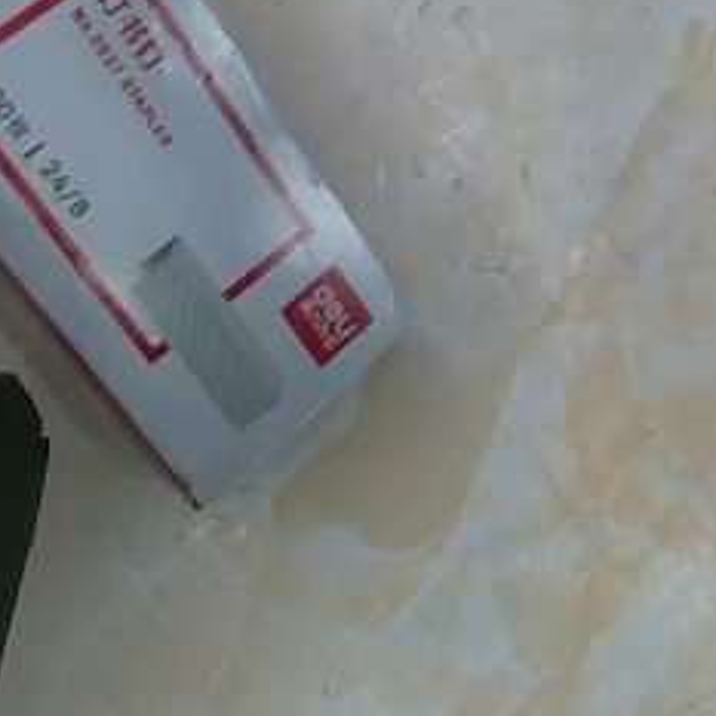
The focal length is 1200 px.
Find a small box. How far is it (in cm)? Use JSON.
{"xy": [78, 106], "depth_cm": 13.8}
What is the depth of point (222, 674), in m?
0.173
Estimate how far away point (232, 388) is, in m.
0.152
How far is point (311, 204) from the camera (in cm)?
15.3
